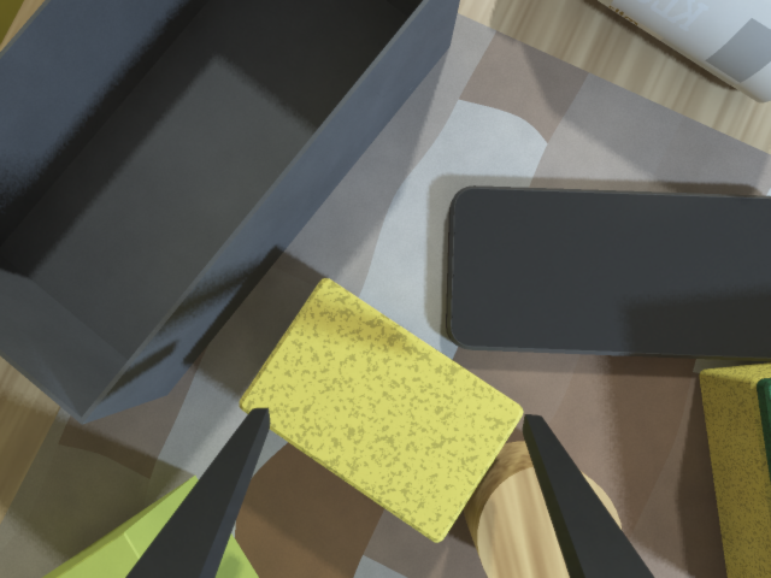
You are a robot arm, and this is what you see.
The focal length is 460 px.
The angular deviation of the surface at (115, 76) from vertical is 0 deg.
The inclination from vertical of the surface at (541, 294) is 90 deg.
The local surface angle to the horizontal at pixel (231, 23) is 0 deg.
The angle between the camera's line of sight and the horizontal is 86 deg.
